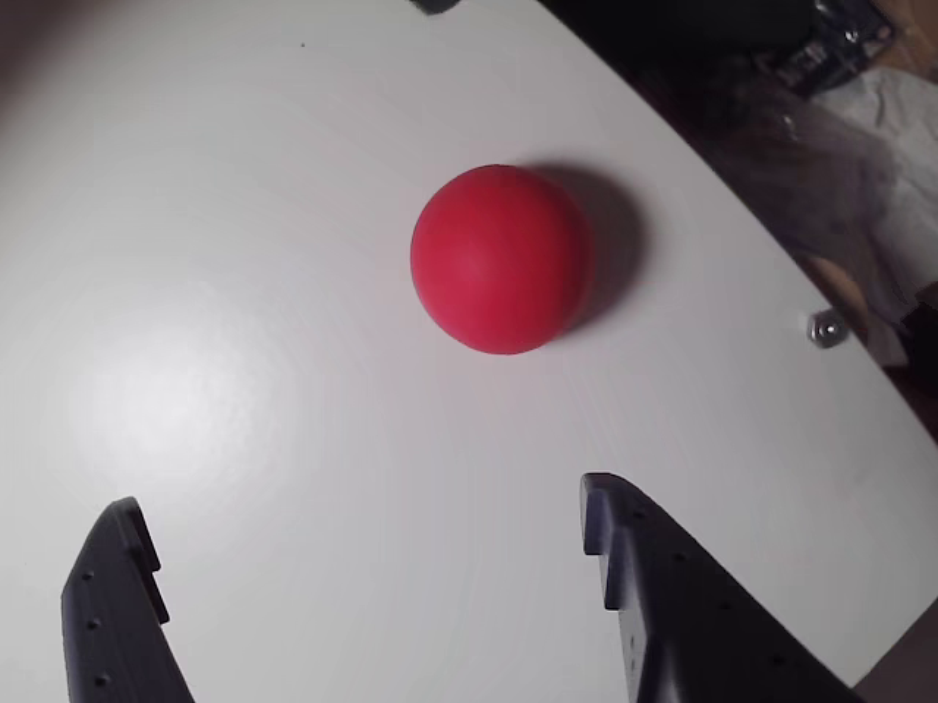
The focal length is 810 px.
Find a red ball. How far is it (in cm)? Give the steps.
Pixel: (503, 240)
Endpoints: (419, 218), (583, 300)
Size in the image = sqrt((583 - 419)^2 + (300 - 218)^2) = 183 px
Actual size ≈ 5.7 cm
Distance from the camera = focal length * actual size / size in the image = 810 * 5.7 / 183 = 25.2 cm
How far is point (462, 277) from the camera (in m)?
0.234
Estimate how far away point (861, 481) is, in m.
0.290
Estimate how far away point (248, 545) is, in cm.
28.5
